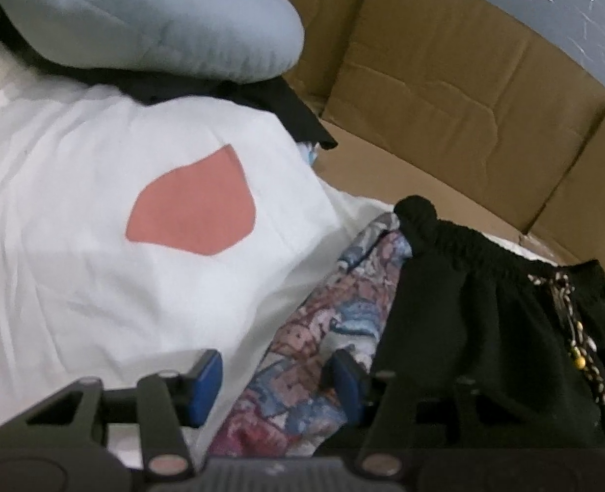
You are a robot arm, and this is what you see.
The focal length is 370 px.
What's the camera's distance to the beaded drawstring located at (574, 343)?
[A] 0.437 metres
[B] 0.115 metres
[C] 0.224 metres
C
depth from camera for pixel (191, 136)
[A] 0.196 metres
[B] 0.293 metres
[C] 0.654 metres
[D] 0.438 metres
A
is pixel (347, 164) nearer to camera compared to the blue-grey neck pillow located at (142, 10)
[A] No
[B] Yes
A
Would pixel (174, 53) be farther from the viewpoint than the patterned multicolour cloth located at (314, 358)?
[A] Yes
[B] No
A
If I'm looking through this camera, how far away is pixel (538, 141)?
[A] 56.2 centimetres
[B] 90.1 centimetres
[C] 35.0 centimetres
C
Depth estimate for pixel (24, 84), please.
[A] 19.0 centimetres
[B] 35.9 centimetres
A
